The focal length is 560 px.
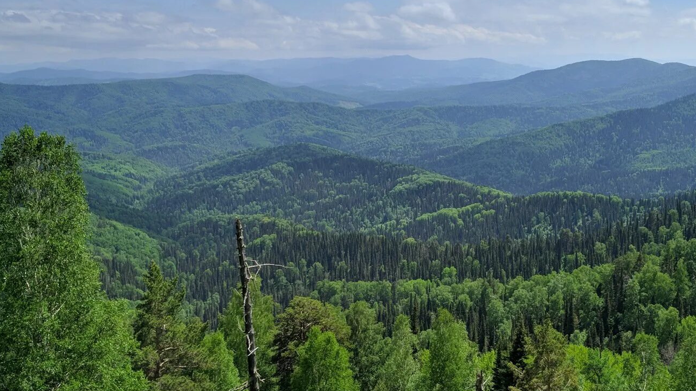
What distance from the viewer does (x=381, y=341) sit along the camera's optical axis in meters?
76.0

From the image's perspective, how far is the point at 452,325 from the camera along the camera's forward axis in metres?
50.6

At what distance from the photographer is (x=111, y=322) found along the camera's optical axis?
2140 cm

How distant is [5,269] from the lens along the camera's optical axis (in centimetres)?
2000

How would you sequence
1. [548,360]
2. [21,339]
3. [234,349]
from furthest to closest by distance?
[234,349]
[548,360]
[21,339]

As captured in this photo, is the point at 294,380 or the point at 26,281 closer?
the point at 26,281

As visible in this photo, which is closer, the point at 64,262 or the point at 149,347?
the point at 64,262

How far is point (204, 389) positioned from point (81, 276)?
2417 centimetres

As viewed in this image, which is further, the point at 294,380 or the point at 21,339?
the point at 294,380

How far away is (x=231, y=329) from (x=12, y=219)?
128ft

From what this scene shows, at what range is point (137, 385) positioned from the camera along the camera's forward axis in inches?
853

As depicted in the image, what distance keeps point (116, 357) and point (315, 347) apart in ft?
85.6

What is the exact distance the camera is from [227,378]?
45148mm

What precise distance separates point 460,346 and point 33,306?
1489 inches

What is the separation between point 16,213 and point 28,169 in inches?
63.5

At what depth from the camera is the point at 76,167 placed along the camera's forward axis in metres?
22.7

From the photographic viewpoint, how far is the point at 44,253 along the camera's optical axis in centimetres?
2041

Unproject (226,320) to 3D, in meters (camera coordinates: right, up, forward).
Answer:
(-13.04, -13.60, 61.38)

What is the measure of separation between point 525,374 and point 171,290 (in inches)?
989

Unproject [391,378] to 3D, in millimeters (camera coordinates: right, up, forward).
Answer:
(4900, -20336, 61099)

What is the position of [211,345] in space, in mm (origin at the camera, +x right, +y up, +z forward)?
(-11694, -12973, 48741)

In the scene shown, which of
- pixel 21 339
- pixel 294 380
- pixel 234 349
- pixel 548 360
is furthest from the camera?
pixel 234 349

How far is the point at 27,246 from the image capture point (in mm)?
19847
